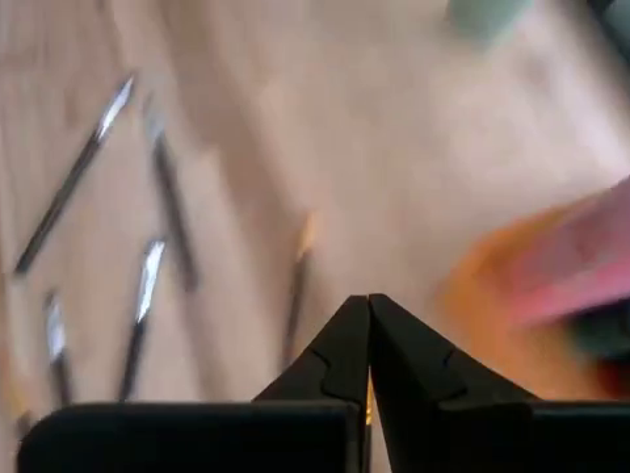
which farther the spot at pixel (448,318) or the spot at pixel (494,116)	the spot at pixel (494,116)
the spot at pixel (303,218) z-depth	282 millimetres
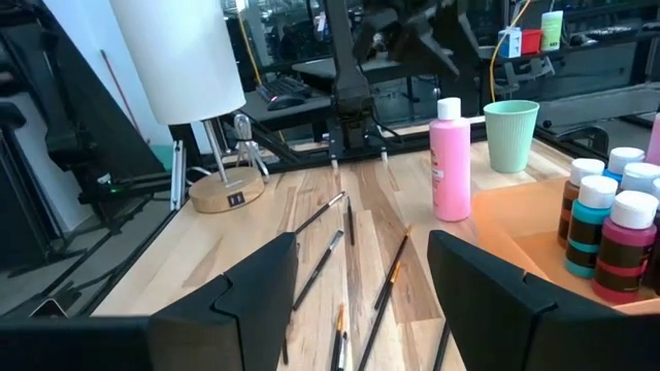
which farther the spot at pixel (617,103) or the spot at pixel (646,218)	the spot at pixel (617,103)
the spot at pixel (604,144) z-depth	582 millimetres
